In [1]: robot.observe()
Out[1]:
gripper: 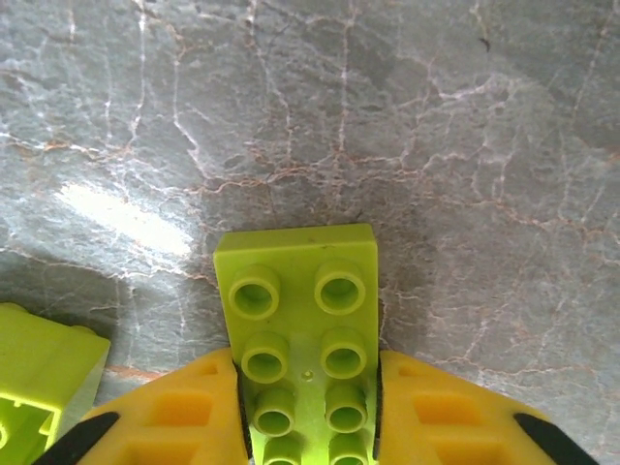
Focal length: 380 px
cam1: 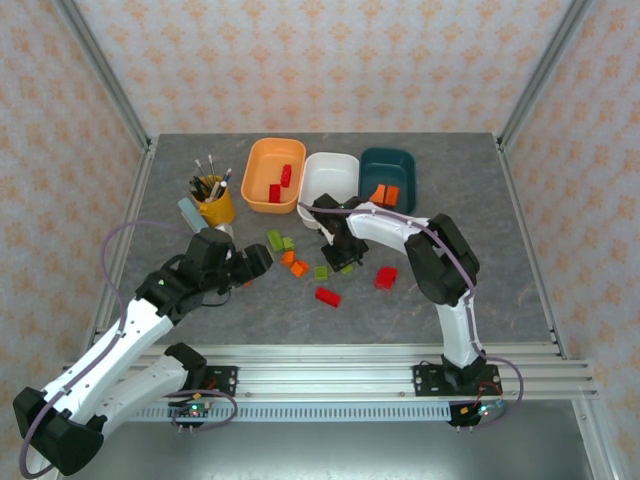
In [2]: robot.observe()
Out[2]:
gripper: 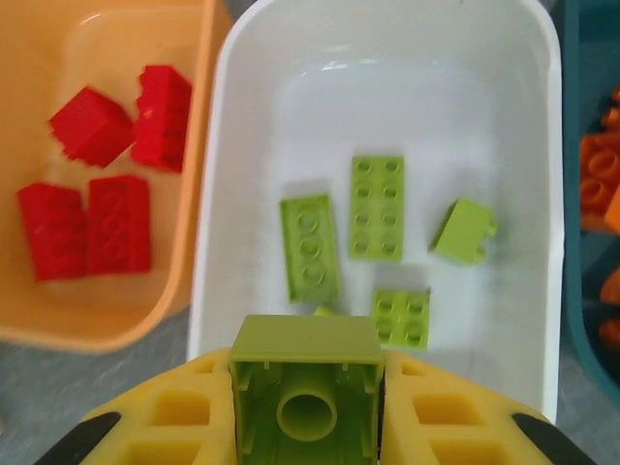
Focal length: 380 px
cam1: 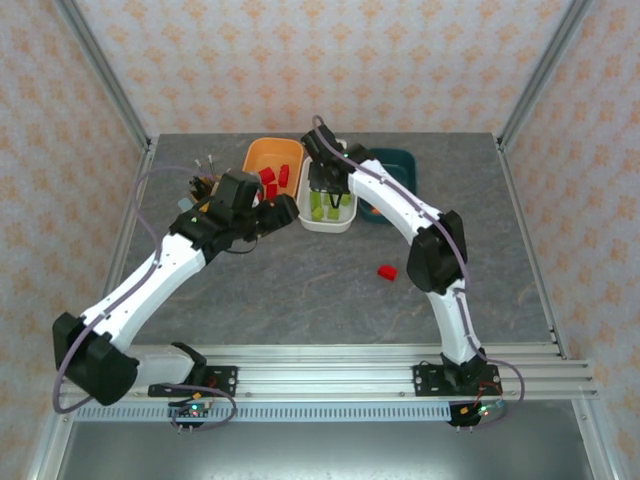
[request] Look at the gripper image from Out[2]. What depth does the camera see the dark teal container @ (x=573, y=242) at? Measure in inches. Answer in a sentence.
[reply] Relative to the camera, the dark teal container @ (x=573, y=242) sits at a depth of 6.1 inches.
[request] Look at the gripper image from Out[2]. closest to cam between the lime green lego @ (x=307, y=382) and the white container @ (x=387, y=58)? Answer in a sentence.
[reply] Comparing the lime green lego @ (x=307, y=382) and the white container @ (x=387, y=58), the smaller distance from the camera belongs to the lime green lego.
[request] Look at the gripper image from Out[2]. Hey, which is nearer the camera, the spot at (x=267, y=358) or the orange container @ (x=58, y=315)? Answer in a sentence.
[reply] Weighing the spot at (x=267, y=358) against the orange container @ (x=58, y=315) for camera distance, the nearer is the spot at (x=267, y=358).
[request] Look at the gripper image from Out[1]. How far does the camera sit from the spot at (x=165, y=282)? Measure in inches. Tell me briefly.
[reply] The camera depth at the spot at (x=165, y=282) is 3.3 inches.
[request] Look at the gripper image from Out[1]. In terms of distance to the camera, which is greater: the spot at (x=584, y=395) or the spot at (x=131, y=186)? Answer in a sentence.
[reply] Seen from the camera, of the spot at (x=584, y=395) and the spot at (x=131, y=186) the further one is the spot at (x=584, y=395).
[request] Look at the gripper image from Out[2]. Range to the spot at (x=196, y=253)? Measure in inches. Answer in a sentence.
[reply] The range from the camera to the spot at (x=196, y=253) is 7.8 inches.
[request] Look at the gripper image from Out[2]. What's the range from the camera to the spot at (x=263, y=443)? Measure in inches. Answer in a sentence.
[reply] Relative to the camera, the spot at (x=263, y=443) sits at a depth of 3.0 inches.
